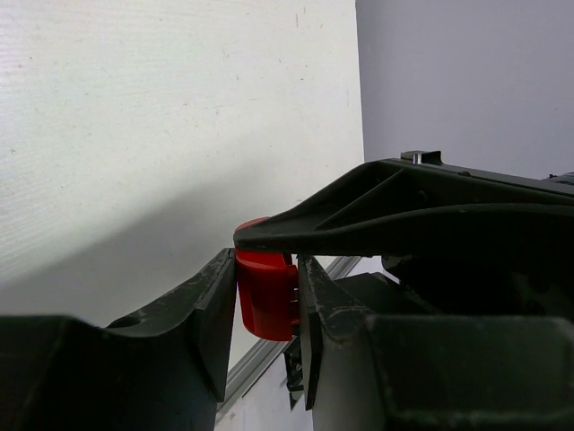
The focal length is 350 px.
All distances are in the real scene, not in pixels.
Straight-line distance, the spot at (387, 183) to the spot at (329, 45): 43.8 cm.
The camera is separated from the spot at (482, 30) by 53.9 cm.
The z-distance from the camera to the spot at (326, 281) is 10.6 cm.
